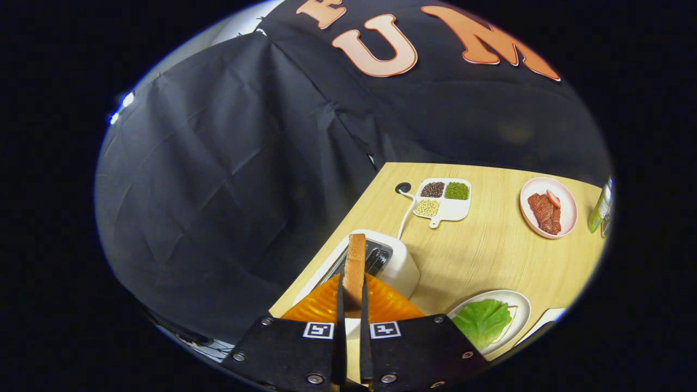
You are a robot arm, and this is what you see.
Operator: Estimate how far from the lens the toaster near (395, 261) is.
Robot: roughly 23.2 cm
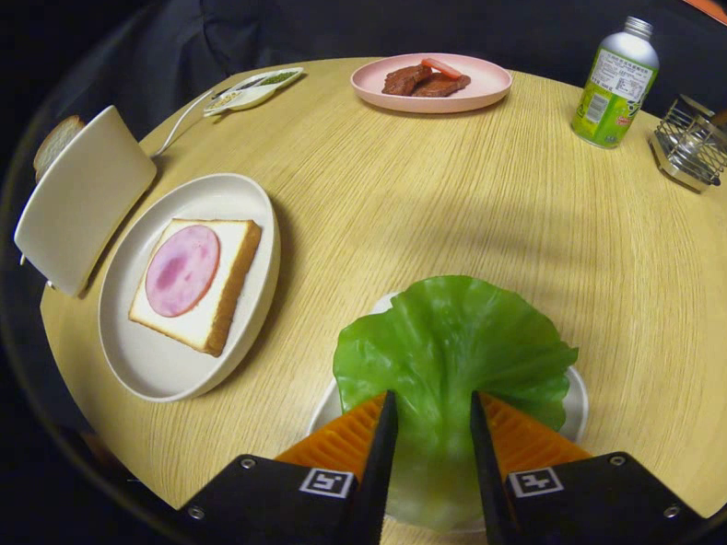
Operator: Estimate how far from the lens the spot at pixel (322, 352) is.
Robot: roughly 17.8 cm
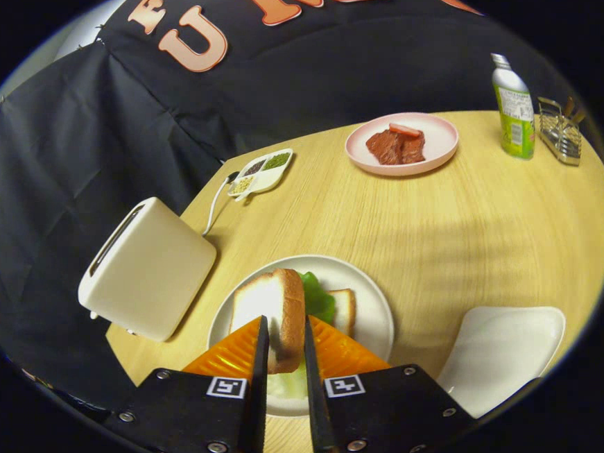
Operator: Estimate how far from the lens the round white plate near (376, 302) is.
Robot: roughly 18.3 cm
